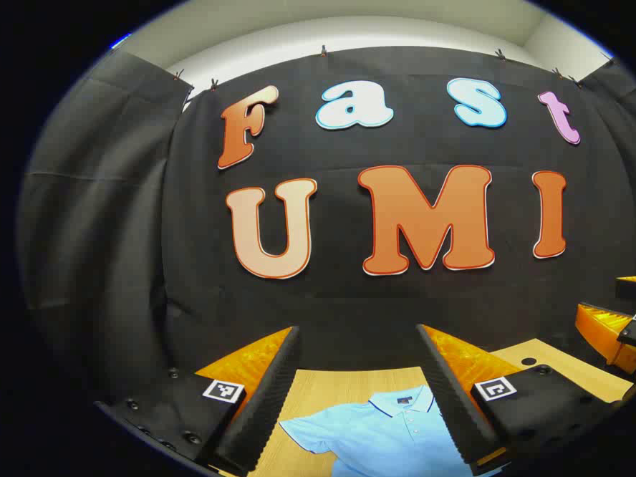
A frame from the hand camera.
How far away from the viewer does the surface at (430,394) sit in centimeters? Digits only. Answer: 41.8
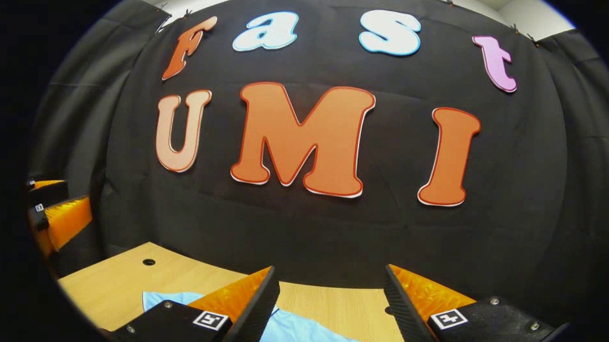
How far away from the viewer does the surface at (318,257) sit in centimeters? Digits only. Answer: 53.9
